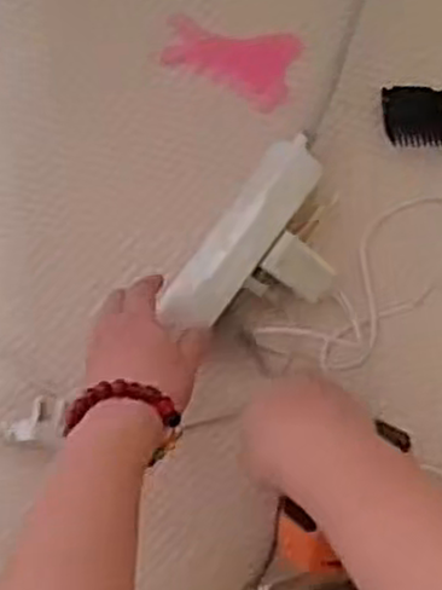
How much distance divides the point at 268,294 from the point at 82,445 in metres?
0.220

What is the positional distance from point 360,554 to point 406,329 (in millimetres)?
336

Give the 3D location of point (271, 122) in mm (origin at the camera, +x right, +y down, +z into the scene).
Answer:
(39, -134, 674)

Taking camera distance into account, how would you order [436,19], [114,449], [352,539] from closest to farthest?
1. [352,539]
2. [114,449]
3. [436,19]

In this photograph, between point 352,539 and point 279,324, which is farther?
point 279,324

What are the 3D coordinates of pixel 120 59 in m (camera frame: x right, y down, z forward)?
(-0.078, -0.181, 0.665)

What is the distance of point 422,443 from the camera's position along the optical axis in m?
0.688

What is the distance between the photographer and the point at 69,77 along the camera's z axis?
662 millimetres

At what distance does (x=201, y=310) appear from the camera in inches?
25.09

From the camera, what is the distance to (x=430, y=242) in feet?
2.209

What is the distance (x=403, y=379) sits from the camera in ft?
2.252

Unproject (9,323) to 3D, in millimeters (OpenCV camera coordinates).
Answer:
(-159, 21, 664)

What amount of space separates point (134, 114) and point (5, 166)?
0.106 m

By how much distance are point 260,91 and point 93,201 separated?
0.155m

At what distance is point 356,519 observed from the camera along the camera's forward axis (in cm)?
37.2

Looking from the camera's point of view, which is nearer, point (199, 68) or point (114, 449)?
point (114, 449)

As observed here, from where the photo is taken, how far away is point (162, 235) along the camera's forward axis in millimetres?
686

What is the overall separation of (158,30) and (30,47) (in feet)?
0.321

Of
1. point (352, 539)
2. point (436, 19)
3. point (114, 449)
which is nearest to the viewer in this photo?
point (352, 539)

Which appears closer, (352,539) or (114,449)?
(352,539)

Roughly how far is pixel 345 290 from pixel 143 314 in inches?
7.98

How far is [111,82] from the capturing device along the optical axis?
667 millimetres

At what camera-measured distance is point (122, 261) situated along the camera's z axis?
0.683 meters
